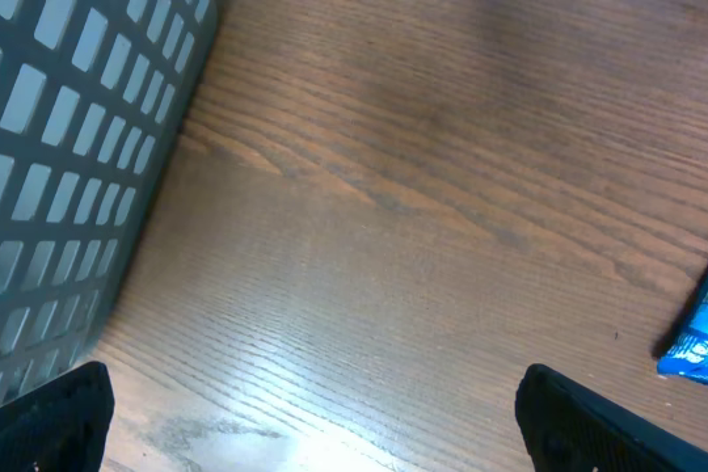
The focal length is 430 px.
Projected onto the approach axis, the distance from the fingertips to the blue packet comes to 13.5 centimetres.
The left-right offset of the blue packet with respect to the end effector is 24.2 centimetres to the right.
